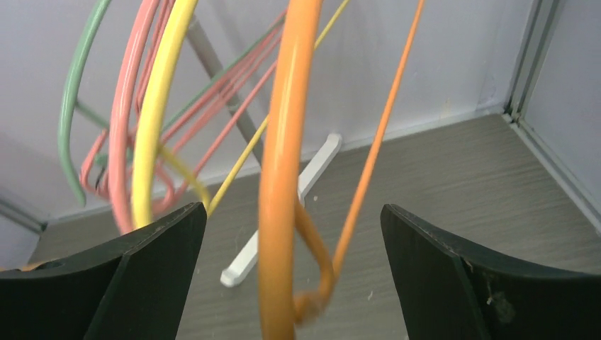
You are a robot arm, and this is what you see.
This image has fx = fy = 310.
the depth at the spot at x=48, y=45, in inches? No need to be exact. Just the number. 19
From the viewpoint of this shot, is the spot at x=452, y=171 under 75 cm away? yes
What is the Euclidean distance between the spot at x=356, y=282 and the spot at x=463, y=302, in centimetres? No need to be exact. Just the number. 43
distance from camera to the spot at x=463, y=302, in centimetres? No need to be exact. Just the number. 8
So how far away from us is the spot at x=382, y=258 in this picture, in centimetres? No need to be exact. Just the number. 49
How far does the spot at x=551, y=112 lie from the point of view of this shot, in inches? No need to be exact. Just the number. 21
